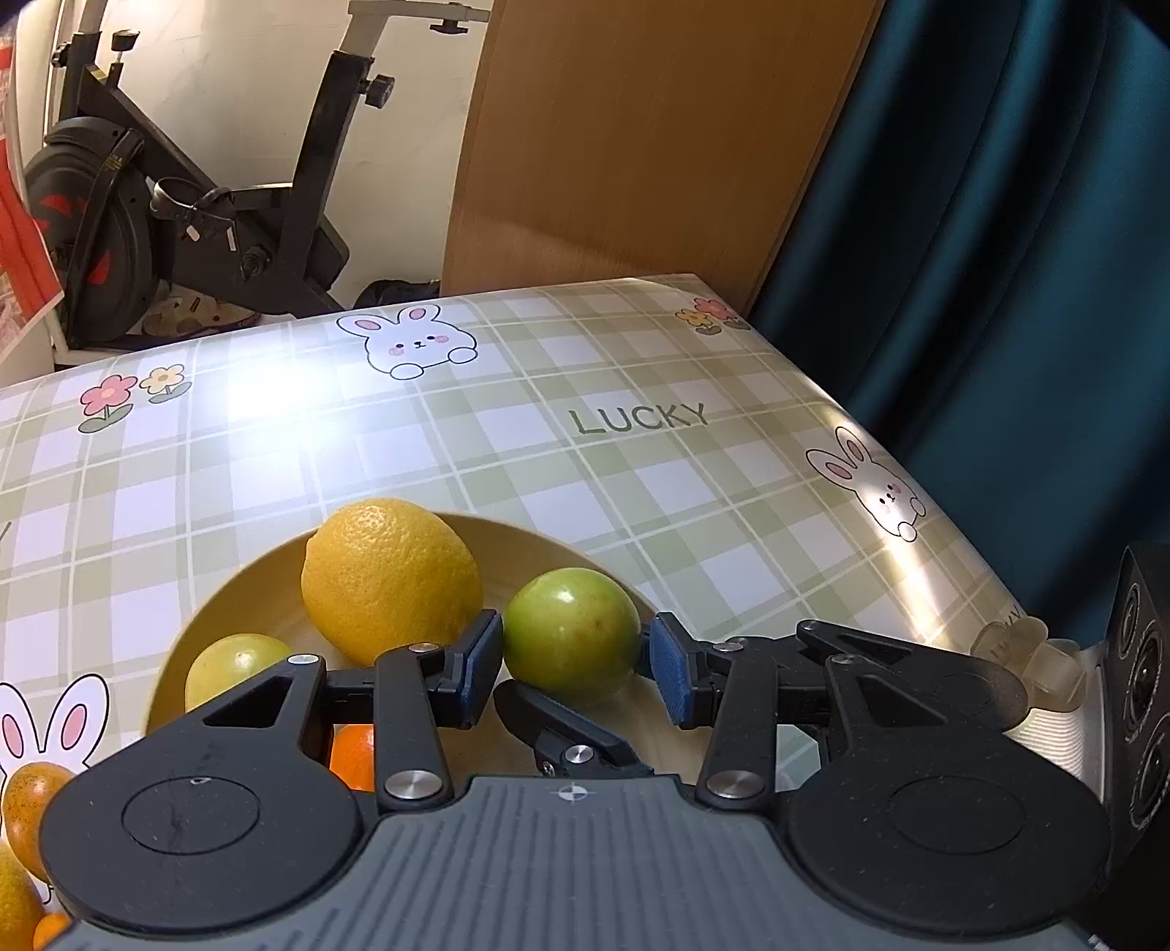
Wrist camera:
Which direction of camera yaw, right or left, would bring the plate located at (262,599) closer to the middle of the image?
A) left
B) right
A)
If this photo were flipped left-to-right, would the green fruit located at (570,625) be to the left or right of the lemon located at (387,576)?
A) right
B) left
B)
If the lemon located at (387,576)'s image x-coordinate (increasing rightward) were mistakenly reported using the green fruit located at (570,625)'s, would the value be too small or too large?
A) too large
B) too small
A)
